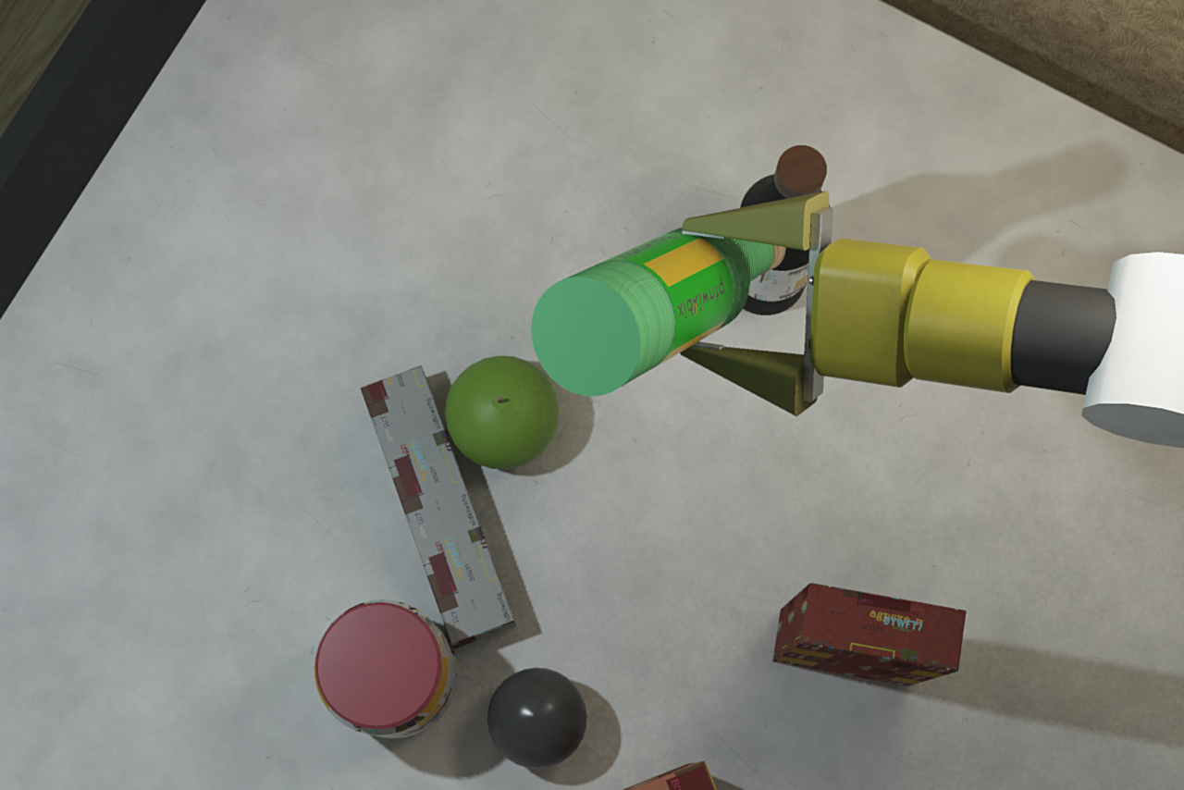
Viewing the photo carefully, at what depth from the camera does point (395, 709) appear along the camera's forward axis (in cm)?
111.9

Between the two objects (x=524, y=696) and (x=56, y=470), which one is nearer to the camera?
(x=524, y=696)

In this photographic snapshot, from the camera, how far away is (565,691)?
1.178 metres

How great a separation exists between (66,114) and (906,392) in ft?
2.018

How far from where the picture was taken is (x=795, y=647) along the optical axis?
1.100 meters

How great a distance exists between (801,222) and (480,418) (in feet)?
1.174

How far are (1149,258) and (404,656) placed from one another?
0.526m

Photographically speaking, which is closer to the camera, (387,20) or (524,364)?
(524,364)

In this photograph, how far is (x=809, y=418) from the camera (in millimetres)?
1273

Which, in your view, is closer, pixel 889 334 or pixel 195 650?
pixel 889 334

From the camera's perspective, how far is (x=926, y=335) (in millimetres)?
882

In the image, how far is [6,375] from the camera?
50.33 inches

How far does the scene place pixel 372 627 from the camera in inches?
44.49

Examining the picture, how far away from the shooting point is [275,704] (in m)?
1.230

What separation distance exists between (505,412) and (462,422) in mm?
32

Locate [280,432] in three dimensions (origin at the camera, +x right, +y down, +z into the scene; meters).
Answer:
(-0.221, 0.027, 1.270)

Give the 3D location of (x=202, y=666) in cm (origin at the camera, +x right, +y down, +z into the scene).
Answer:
(-26.9, 18.7, 123.5)

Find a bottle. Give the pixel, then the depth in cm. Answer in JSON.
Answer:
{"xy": [643, 307], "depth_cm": 86.7}
